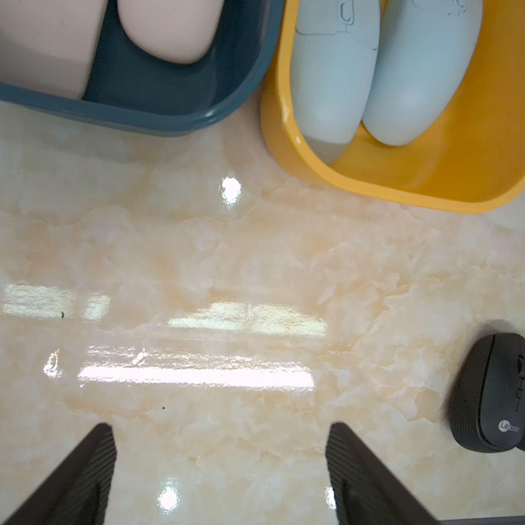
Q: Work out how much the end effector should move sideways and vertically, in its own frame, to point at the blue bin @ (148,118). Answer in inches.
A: 1.2 left, then 3.2 up
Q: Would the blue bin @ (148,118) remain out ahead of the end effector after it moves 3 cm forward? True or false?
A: True
